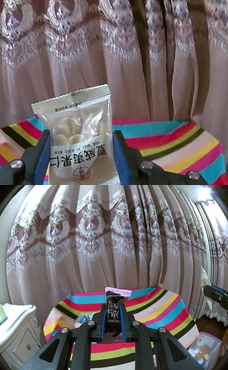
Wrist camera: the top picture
1. Which lies at a shorter distance from the camera: the point at (130, 85) or the point at (104, 113)?
Of the two, the point at (130, 85) and the point at (104, 113), the one nearest the camera is the point at (104, 113).
2. how far is it the point at (201, 52) to the point at (147, 35)
Report lengths in centimetres.
The distance from the point at (201, 52) to the point at (147, 35) is 24.9 cm.
3. Could you figure out which of the point at (75, 101) and the point at (201, 52) is farther away?
Out of the point at (75, 101) and the point at (201, 52), the one further from the camera is the point at (201, 52).
4. Need to know if the point at (183, 12) is further from the camera than the point at (147, 35). Answer yes or no.
no
5. What is the Euclidean distance between the point at (75, 101) and the point at (183, 12) (centimetres)?
The real-world distance between the point at (75, 101) and the point at (183, 12) is approximately 61.7 cm.
6. If I'm looking through this camera, how far away is the point at (40, 175) (centimetres)?
The depth of the point at (40, 175) is 7.7 cm.
7. Work out how far the point at (130, 85) is from the point at (104, 113). Report lengths in centimetres.
Measured point to point, the point at (130, 85) and the point at (104, 113) are 59.5 cm apart.
